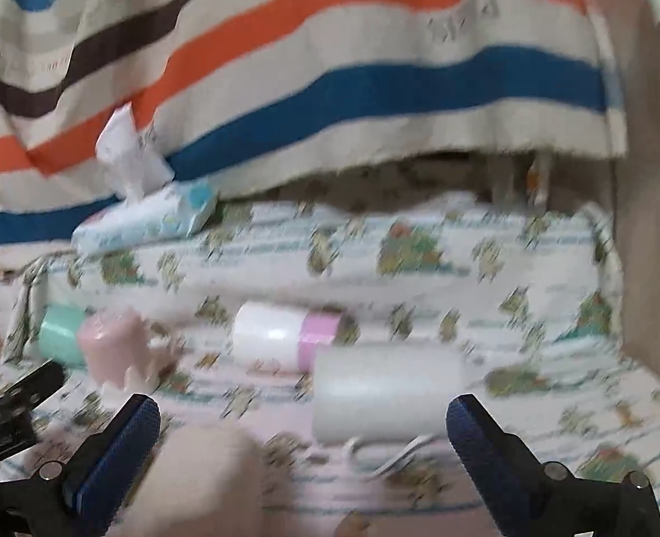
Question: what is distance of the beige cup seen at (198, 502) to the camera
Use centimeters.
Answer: About 13.2 cm.

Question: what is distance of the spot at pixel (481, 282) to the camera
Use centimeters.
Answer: About 39.6 cm.

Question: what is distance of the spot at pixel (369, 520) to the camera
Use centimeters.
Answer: About 17.8 cm.

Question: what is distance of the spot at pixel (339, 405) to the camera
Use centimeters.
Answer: About 22.2 cm.

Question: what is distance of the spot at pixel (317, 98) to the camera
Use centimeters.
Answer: About 36.1 cm.

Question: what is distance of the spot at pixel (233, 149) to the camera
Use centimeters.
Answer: About 44.7 cm.

